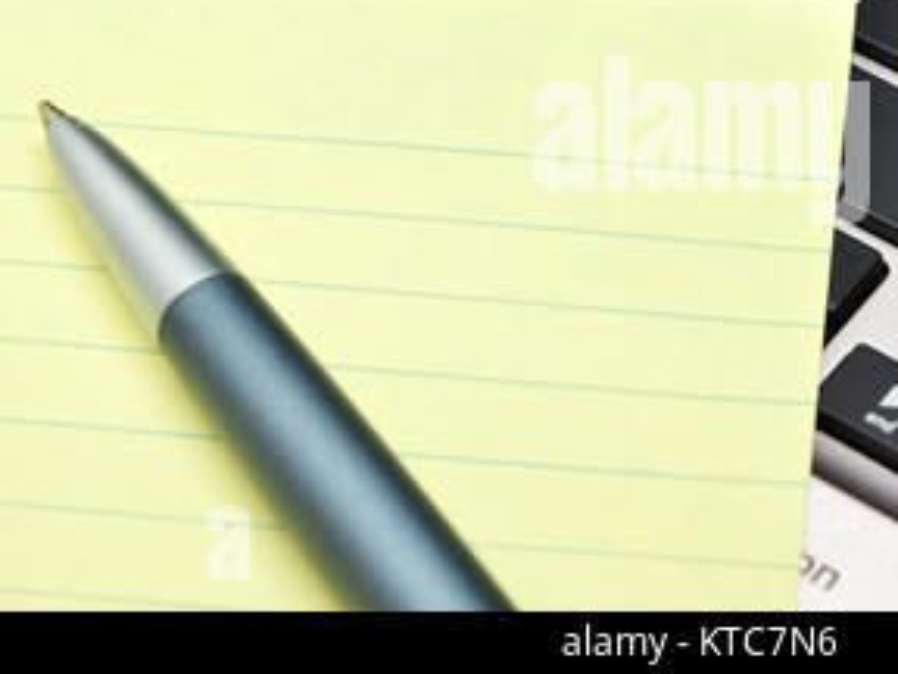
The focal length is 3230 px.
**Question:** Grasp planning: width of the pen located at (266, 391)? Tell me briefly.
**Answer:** Probably around 10 millimeters.

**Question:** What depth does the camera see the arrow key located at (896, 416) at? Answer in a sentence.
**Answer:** Its depth is about 309 millimeters.

